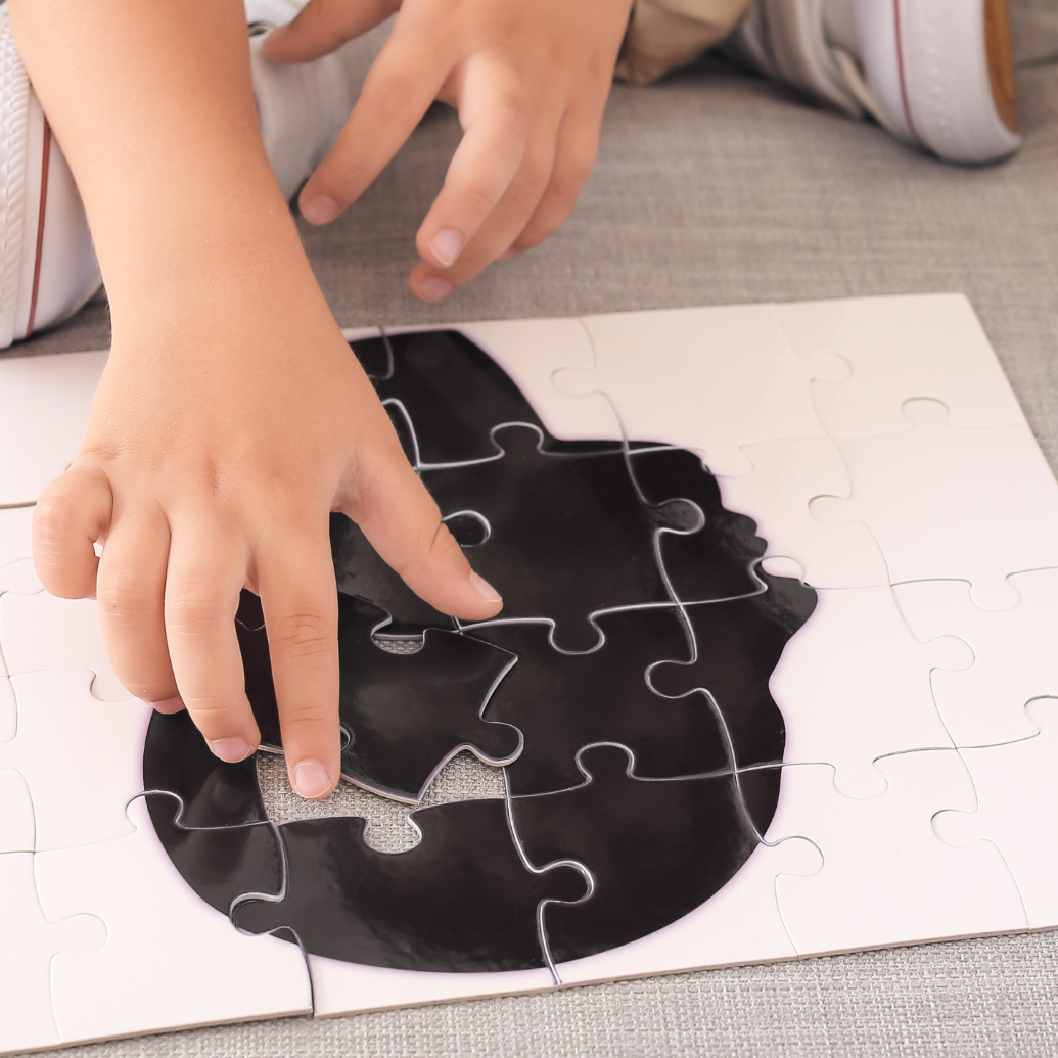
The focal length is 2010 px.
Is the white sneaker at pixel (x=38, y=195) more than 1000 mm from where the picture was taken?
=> No.
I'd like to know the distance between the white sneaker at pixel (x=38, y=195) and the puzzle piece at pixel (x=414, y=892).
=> Approximately 212 mm.
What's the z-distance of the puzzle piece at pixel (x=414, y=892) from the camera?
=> Approximately 461 mm.
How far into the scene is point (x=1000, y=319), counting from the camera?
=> Approximately 593 mm.
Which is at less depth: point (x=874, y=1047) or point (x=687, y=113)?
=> Point (x=874, y=1047).
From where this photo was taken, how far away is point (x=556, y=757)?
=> Approximately 484 mm.
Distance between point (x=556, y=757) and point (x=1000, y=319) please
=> Approximately 210 mm.
